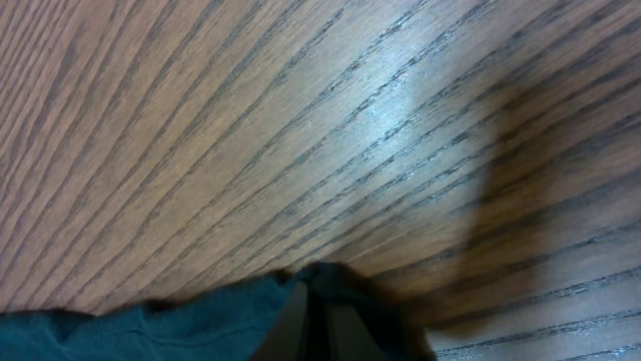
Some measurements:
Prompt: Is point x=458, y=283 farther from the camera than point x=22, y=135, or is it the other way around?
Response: Probably point x=22, y=135.

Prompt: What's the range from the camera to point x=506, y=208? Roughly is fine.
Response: Its depth is about 8 cm.

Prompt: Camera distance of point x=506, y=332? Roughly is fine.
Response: The camera is 8 cm from point x=506, y=332.

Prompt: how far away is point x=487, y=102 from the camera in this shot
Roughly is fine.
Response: Point x=487, y=102 sits about 7 cm away.

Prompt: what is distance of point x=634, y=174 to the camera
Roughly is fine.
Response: The depth is 7 cm.

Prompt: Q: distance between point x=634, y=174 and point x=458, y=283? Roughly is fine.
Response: Around 4 cm.

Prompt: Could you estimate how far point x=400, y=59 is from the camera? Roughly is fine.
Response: Close to 8 cm.

